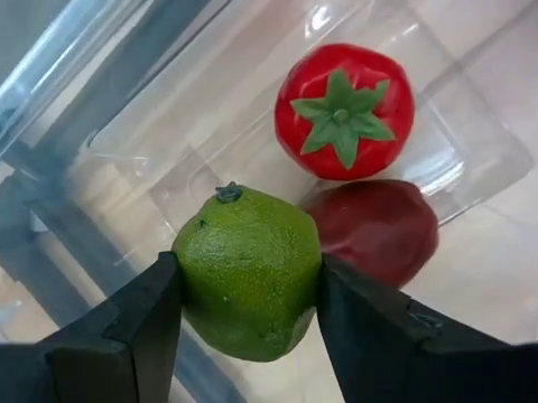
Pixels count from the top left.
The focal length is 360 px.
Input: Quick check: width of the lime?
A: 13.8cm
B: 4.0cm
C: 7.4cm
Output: B
